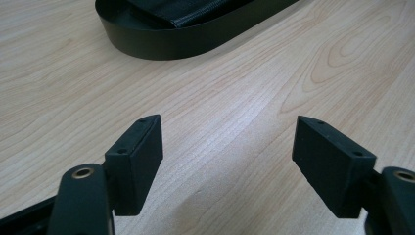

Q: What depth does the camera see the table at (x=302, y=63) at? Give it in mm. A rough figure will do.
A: Roughly 193 millimeters
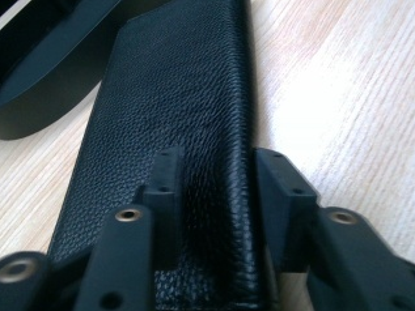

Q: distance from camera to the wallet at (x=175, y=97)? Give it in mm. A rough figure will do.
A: Roughly 136 millimeters
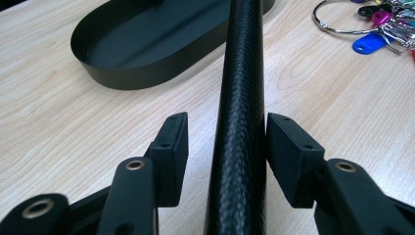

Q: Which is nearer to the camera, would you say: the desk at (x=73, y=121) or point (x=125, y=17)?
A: The desk at (x=73, y=121)
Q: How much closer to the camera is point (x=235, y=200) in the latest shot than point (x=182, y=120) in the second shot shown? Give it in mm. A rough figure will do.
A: 50 millimeters
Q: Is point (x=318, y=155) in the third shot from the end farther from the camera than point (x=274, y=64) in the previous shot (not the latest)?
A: No
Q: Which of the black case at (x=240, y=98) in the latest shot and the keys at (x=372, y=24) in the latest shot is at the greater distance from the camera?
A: The keys
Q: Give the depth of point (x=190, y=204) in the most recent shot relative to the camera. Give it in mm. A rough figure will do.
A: Roughly 158 millimeters
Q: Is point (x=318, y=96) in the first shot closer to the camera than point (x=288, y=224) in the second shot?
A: No
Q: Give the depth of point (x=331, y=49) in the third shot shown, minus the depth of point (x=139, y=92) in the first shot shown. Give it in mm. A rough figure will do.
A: 59 millimeters
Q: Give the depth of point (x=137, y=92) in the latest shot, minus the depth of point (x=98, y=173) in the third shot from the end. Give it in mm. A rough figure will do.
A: 164 millimeters
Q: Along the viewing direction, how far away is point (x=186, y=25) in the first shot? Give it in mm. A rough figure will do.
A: Roughly 207 millimeters
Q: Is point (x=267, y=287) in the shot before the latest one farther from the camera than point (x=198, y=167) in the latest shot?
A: No
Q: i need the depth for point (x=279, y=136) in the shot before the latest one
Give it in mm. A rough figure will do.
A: Roughly 128 millimeters
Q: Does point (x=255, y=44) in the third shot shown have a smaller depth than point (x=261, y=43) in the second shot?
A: Yes
